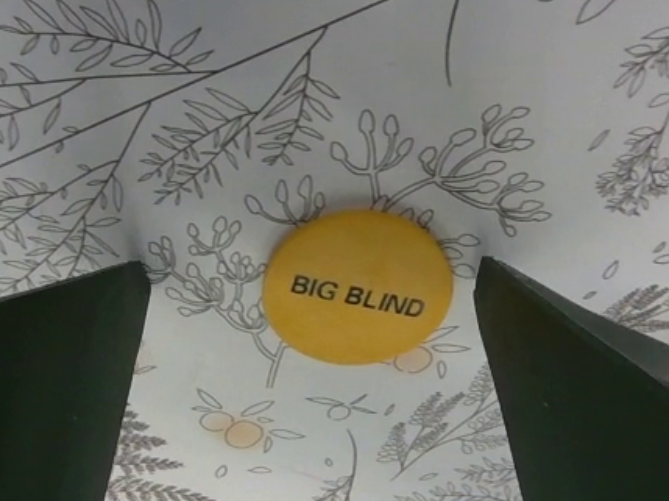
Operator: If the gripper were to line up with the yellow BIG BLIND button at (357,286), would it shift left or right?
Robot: Right
